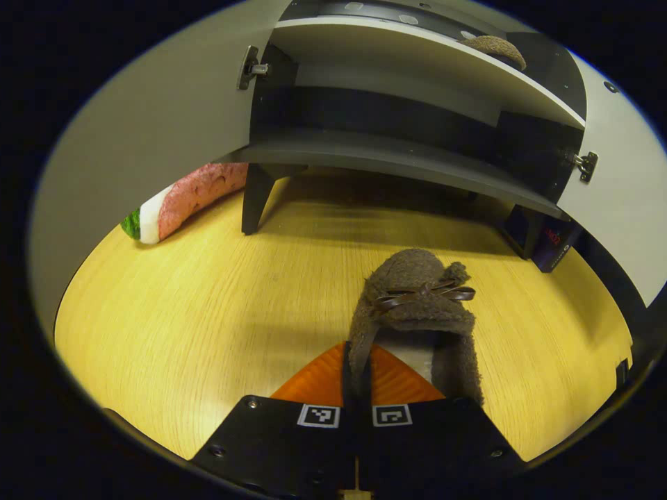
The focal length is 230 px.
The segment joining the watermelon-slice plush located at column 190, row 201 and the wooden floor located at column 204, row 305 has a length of 18.7 cm.
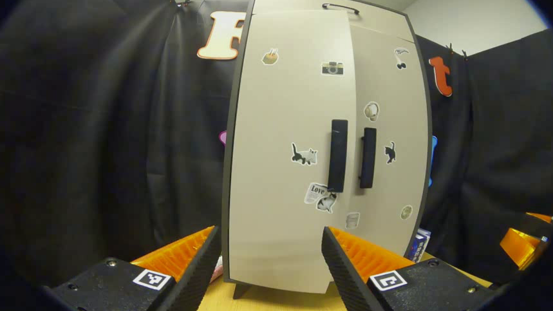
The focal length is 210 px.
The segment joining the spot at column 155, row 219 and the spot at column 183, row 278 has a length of 79.4 cm.
